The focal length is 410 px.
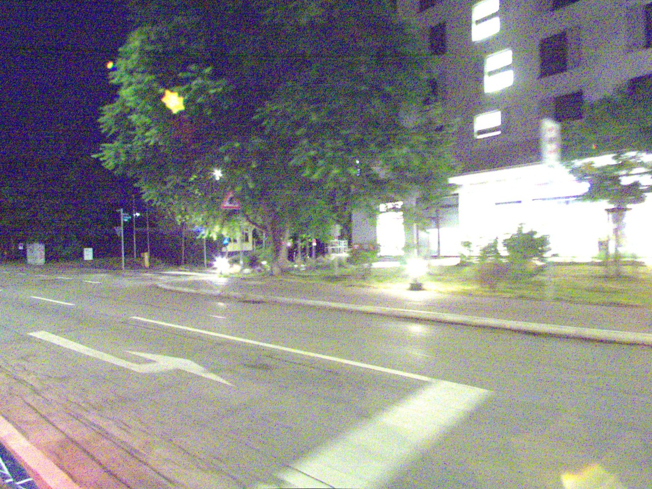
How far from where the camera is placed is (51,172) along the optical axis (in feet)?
99.4

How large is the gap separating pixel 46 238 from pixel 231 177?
1017 inches

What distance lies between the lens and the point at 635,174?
12.5 m

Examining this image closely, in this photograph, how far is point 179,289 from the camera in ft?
41.9

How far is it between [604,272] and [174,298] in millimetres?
13196

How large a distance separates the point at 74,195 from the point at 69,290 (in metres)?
22.1

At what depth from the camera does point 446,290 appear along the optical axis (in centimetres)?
1034

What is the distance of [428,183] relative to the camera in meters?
13.2

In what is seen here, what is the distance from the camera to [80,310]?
9209 millimetres

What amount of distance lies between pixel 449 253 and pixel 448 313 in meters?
16.2

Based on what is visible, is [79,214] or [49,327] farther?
[79,214]

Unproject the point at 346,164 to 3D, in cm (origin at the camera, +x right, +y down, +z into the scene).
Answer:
(50, -197, 1028)

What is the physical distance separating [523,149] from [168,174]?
16.3 m

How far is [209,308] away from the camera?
9.55 meters

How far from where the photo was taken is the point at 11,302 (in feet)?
35.5

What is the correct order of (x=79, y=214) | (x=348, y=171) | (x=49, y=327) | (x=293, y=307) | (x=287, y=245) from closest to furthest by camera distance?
(x=49, y=327) → (x=293, y=307) → (x=348, y=171) → (x=287, y=245) → (x=79, y=214)

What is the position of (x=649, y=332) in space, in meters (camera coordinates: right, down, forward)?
(4.66, 1.23, 6.02)

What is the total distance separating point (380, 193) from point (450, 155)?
4166 millimetres

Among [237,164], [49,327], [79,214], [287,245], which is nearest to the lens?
[49,327]

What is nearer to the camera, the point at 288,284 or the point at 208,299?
the point at 208,299

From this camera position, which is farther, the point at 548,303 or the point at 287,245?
the point at 287,245

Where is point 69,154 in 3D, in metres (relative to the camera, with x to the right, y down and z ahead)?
(-20.74, -7.07, 32.17)

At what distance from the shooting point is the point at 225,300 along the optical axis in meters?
10.7
